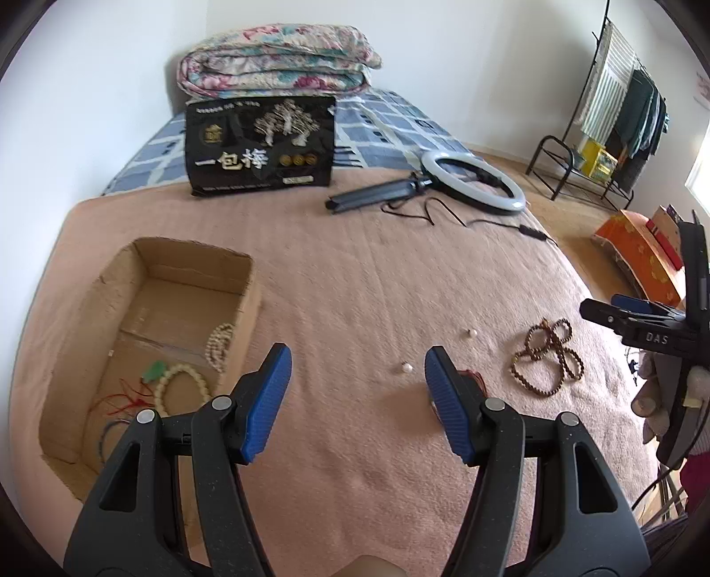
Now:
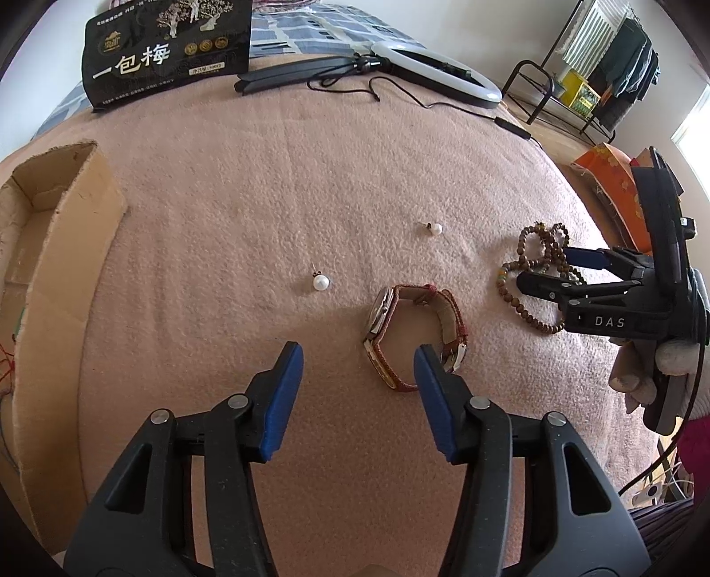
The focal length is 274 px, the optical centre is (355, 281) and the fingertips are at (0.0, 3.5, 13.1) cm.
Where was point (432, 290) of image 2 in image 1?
[469, 372]
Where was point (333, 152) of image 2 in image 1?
[407, 276]
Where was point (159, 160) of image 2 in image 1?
[279, 266]
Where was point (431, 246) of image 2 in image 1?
[469, 344]
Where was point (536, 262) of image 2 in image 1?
[539, 349]
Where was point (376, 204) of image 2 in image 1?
[437, 317]
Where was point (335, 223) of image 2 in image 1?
[413, 331]
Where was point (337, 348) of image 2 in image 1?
[416, 406]
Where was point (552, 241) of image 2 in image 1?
[552, 333]
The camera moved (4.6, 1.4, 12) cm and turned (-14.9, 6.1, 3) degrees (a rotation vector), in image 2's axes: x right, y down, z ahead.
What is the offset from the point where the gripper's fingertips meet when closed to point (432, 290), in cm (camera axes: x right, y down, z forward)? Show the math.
Match in image 1: (469, 372)
Lens distortion: too large to triangulate
Estimated depth ≈ 16.0 cm
Right of the camera = (x - centre x) × depth / focal length = (432 - 355) × 16.0 / 274 = 4.5 cm
Down from the camera = (y - centre y) × depth / focal length = (290 - 281) × 16.0 / 274 = 0.5 cm
Offset = (right, down, depth) - fingertips = (4.5, 0.5, 16.0) - (0.0, 3.5, 13.1) = (4.5, -3.0, 2.9) cm
Between the fingers? no
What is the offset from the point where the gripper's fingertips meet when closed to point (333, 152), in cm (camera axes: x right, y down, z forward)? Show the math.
Match in image 1: (407, 276)
Lens distortion: too large to triangulate
Estimated depth ≈ 21.9 cm
Right of the camera ≈ -1.9 cm
Down from the camera ≈ -11.1 cm
Offset = (right, down, depth) - fingertips = (-1.9, -11.1, 21.9) - (0.0, 3.5, 13.1) = (-1.9, -14.6, 8.8) cm
Between the fingers? no
